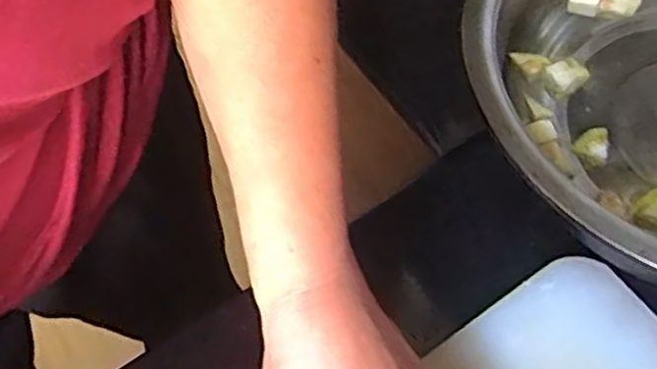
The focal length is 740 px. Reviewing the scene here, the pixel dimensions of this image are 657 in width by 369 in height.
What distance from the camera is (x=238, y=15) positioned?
291mm

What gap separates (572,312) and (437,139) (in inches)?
5.47

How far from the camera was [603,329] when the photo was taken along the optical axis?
0.384 m

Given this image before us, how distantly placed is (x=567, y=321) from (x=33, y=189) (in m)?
0.269

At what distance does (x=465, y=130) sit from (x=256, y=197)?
20.2 centimetres

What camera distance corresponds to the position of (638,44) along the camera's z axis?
0.452m

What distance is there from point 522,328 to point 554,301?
0.024 m

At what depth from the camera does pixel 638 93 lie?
43.3cm

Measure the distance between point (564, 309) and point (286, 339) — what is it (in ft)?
0.555

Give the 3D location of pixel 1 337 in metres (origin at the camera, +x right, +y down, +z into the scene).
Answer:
(-0.255, 0.118, 0.605)

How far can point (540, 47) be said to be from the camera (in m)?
0.431

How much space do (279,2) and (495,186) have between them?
0.691 ft

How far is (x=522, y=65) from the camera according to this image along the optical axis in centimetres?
43.3

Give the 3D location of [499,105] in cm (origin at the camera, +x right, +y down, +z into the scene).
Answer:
(8.5, -3.9, 35.9)

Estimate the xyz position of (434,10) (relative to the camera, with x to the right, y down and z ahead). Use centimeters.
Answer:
(7.8, -12.6, 52.5)

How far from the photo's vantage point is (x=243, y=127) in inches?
12.10

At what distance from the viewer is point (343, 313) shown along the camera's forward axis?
303mm

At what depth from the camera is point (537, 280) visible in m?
0.405
